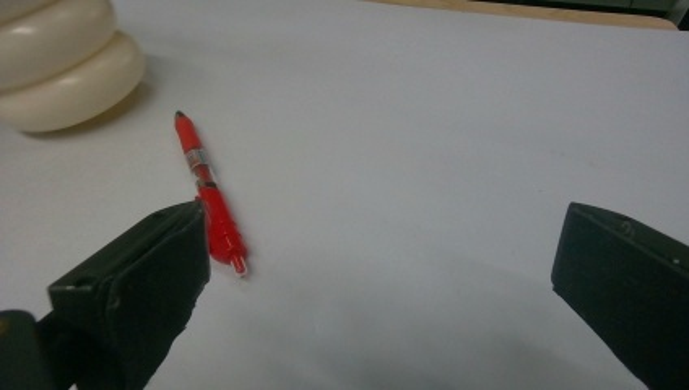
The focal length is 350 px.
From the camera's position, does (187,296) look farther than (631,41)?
No

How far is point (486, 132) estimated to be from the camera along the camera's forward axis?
220mm

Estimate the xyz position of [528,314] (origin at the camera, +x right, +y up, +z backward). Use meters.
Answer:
(0.073, -0.047, -0.139)

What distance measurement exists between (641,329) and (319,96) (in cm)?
22.8

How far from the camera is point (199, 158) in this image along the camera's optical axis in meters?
0.201

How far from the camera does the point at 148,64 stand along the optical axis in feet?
1.030

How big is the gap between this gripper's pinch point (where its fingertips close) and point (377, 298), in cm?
5.1

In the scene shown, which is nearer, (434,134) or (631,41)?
(434,134)

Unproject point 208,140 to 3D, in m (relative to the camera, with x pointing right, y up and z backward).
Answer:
(-0.088, 0.035, -0.229)

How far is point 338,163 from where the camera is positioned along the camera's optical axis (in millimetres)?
207

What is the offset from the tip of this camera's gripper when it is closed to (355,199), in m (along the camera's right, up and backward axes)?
(-0.003, 0.004, -0.074)

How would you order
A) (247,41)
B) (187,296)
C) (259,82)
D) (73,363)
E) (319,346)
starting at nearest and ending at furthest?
(73,363) < (187,296) < (319,346) < (259,82) < (247,41)

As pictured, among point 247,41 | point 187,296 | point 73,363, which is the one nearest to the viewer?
point 73,363

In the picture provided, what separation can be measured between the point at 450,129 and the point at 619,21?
11.57 inches

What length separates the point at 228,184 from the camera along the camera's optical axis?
200mm

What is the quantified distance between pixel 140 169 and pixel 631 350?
235 millimetres

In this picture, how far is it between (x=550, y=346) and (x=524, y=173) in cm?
9.6

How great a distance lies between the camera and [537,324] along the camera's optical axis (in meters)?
0.136

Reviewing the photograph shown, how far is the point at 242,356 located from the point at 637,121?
0.262 metres

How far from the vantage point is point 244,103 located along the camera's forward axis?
25.9 cm

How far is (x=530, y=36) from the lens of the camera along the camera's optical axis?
1.016 ft

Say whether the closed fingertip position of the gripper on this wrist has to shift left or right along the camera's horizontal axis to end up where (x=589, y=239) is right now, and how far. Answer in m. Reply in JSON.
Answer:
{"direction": "right", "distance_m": 0.045}

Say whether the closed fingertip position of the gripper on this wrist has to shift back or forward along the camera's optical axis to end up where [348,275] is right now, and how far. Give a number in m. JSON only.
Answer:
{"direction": "forward", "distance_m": 0.043}

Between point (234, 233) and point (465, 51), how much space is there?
0.246 m

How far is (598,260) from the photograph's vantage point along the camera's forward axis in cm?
7.5

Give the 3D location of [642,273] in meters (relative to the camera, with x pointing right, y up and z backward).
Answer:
(0.056, -0.015, -0.066)

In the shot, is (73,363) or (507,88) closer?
(73,363)
